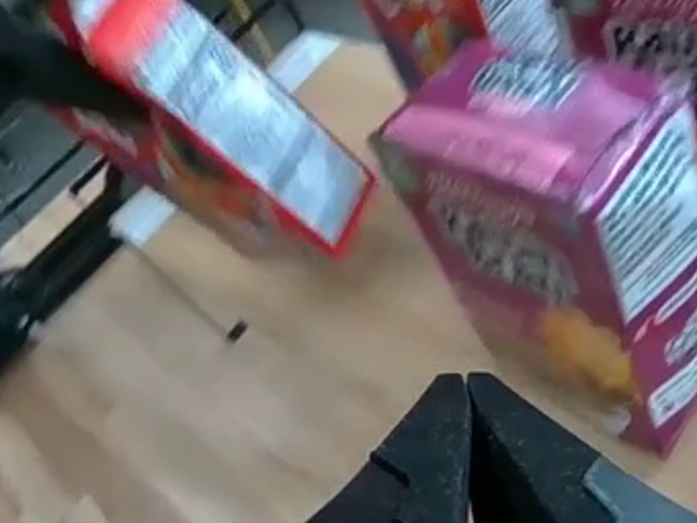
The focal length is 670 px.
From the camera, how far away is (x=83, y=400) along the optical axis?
593 mm

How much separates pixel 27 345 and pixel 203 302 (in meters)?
0.209

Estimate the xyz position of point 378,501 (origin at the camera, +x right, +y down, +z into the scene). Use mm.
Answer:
(3, 23, 63)

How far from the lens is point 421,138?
0.167 meters

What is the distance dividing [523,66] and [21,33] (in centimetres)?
16.8

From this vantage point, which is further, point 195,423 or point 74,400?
point 74,400

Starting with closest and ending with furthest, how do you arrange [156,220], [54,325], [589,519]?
[589,519]
[156,220]
[54,325]

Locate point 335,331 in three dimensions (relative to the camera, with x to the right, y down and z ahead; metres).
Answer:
(-0.005, 0.032, 0.309)

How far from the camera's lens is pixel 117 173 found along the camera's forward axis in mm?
617

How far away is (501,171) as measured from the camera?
0.482 feet

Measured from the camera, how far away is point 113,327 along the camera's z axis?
0.639 m

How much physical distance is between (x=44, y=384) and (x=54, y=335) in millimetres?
57

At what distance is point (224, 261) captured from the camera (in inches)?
14.90

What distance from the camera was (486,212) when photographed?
166 mm

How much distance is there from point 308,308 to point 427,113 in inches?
6.77

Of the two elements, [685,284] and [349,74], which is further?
[349,74]

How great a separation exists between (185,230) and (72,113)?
161 mm

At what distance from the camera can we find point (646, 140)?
0.448 feet

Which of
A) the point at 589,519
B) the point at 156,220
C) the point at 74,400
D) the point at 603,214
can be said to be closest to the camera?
the point at 589,519

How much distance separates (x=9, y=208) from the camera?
115.24 inches

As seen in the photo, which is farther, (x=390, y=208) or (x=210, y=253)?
(x=210, y=253)

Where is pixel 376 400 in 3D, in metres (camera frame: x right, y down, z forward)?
(0.012, 0.058, 0.275)

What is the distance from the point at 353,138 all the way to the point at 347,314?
5.12 inches
